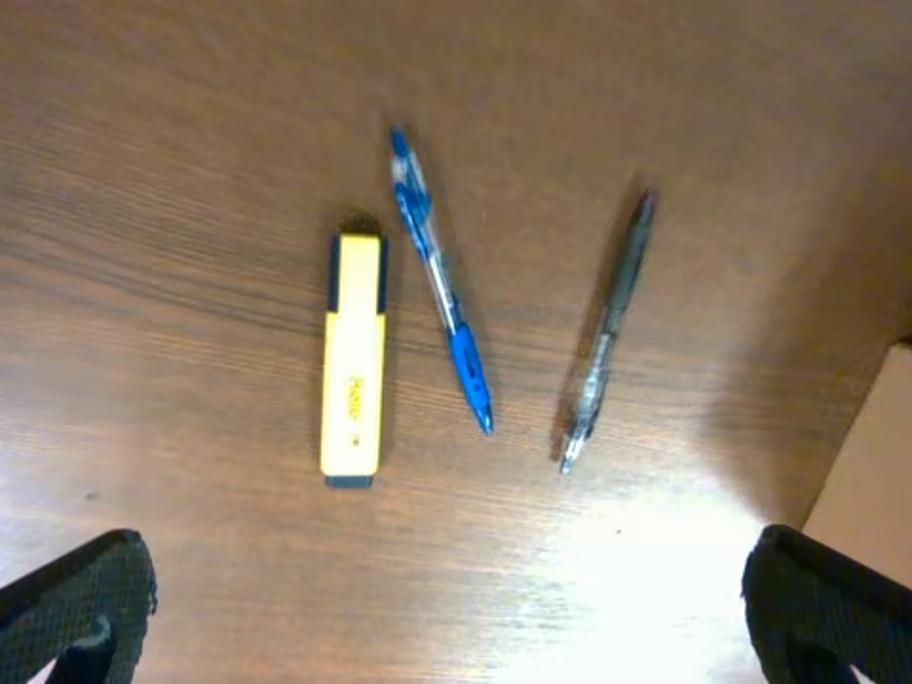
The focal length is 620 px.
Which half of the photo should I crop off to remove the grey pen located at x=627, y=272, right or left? right
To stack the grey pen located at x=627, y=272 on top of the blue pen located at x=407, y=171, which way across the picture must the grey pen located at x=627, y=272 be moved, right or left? left
